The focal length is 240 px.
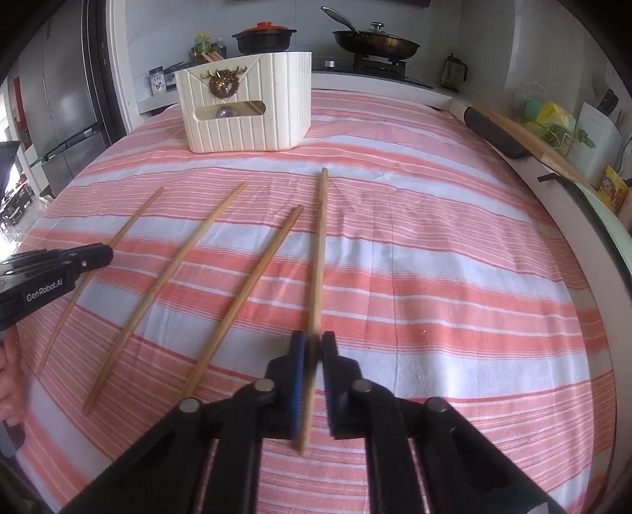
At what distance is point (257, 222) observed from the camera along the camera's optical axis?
0.600ft

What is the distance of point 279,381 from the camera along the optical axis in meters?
0.08

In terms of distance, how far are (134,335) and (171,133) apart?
0.41 m

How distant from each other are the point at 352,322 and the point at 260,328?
0.170ft

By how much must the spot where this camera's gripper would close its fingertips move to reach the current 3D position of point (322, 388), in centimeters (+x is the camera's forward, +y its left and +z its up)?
(-1.7, -0.4, -2.1)

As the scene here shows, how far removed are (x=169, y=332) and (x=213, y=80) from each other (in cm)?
26.3

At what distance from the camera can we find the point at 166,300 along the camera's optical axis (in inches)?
5.47

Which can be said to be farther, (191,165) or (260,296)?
(191,165)

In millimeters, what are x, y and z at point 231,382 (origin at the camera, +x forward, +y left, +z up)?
(111, 42, -56)

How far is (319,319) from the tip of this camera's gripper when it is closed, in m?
0.01

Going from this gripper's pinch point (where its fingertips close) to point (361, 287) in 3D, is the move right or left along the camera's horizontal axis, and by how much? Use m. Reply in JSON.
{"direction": "right", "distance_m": 0.030}

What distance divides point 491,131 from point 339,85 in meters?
0.41

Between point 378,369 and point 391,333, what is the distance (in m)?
0.02

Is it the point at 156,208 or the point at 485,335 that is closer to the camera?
the point at 485,335

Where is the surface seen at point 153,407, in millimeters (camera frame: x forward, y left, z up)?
(97, 87, -73)

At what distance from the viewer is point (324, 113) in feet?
1.22

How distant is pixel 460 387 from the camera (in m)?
0.11

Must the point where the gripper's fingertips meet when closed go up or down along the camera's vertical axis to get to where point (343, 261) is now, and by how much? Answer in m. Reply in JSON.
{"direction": "up", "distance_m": 0.045}

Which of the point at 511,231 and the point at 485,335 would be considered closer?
the point at 485,335

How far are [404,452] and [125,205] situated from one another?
0.31 meters

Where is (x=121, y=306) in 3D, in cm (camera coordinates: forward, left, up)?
(13.3, 13.6, -2.3)

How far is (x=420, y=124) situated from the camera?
0.37 metres

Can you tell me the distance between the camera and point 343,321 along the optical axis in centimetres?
13.5

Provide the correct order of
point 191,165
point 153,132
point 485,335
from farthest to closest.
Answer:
point 153,132
point 191,165
point 485,335

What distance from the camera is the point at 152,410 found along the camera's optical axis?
0.10 m

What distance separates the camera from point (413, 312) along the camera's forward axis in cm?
13.7

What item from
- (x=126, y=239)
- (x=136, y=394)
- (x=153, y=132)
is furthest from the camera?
(x=153, y=132)
